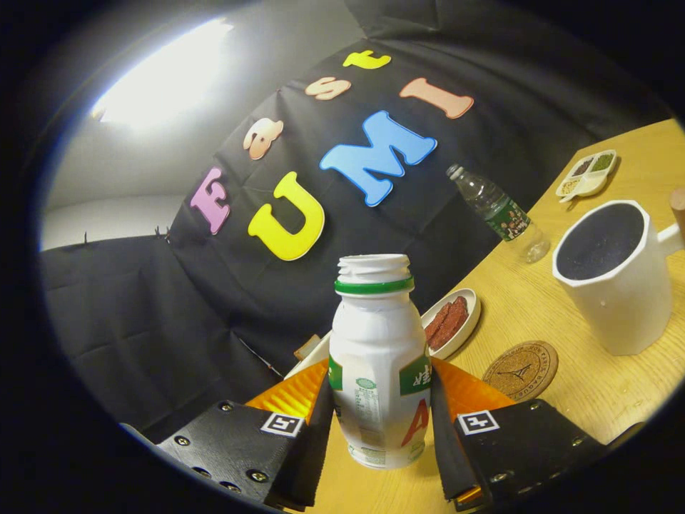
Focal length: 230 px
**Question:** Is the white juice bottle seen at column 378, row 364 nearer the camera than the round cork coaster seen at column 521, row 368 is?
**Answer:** yes

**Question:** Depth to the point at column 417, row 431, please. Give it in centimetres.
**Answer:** roughly 9.4 centimetres

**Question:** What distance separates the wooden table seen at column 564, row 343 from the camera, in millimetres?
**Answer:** roughly 109 millimetres

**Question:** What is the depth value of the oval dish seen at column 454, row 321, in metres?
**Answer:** roughly 0.301 metres

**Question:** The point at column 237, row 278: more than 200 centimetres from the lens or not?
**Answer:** no

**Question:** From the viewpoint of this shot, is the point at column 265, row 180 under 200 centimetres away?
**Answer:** yes

